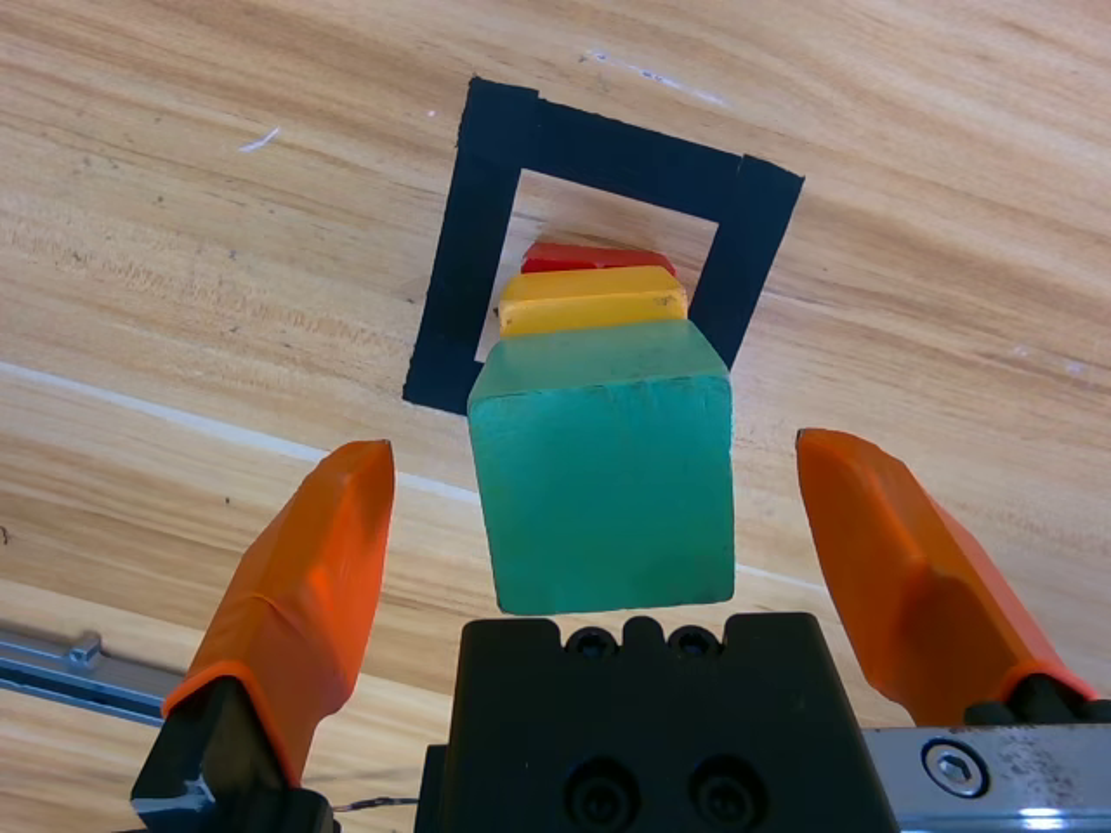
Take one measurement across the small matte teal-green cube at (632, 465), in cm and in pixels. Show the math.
Real size ≈ 4.2 cm
Edge pixels: (478, 477), (729, 459)
Apparent size = √((729 - 478)² + (477 - 459)²) = 252 px
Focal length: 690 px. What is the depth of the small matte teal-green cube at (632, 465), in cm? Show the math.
Distance = focal length · real size / apparent size = 690 · 4.2 / 252 = 11.5 cm
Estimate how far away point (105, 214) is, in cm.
21.6
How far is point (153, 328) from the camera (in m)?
0.228
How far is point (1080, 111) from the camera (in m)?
0.193
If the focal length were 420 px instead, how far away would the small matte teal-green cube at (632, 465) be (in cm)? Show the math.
Distance = focal length · real size / apparent size = 420 · 4.2 / 252 = 7.0 cm
